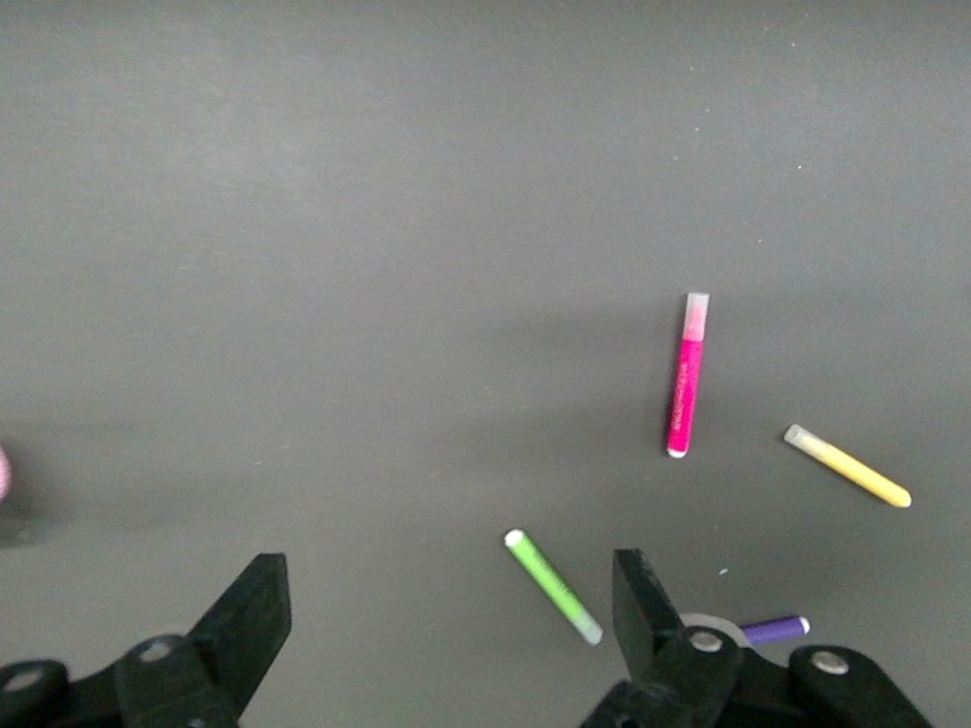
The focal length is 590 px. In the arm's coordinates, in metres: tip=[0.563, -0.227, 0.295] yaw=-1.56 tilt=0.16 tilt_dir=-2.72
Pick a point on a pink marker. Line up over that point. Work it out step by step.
Pink marker: pixel (686, 375)
Where the gripper would land: (451, 363)
Gap right in the image ≈ 0.182 m
Gap up in the image ≈ -0.014 m
Image right, in the arm's axes = (cos(yaw), sin(yaw)) = (cos(-1.56), sin(-1.56)) = (0.011, -1.000)
Image up, in the arm's axes = (-sin(yaw), cos(yaw)) = (1.000, 0.011)
Move = gap right × image right + gap up × image up = 0.182 × (0.011, -1.000) + (-0.014) × (1.000, 0.011) = (-0.012, -0.182) m
Target = tip + move = (0.563, -0.227) + (-0.012, -0.182) = (0.551, -0.409) m
Distance to move = √((-0.012)² + (-0.182)²) = 0.182 m
Lined up already (within 0.02 m)? 0.182 ≥ 0.02, so no
